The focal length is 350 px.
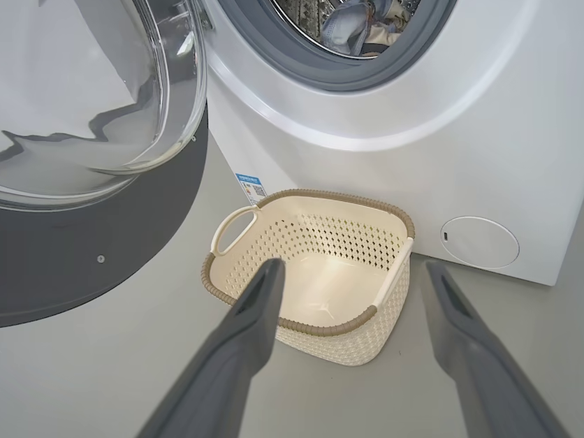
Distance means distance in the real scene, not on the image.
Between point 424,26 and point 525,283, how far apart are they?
376 mm

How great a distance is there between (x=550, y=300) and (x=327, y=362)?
31.8 cm

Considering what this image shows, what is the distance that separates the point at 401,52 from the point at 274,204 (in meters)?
0.32

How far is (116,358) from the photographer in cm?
62.9

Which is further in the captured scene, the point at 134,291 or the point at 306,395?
the point at 134,291

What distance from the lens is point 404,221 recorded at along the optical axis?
17.73 inches

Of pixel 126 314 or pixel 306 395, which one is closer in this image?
pixel 306 395

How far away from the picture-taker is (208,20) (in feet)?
1.55

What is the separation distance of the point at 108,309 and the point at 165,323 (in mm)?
161

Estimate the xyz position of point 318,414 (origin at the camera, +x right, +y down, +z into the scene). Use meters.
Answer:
(0.033, 0.245, 0.433)

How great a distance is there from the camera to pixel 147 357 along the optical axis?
23.91 inches

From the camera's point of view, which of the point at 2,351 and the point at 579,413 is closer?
the point at 579,413

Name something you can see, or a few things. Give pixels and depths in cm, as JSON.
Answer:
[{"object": "clothes", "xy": [353, 22], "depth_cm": 47.6}]

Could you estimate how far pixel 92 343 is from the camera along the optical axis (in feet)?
2.23

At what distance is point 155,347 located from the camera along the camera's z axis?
0.62 meters

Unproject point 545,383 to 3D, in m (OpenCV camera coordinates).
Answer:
(0.292, 0.192, 0.358)

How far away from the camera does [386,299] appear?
1.234 ft

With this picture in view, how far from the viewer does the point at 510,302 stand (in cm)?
44.2
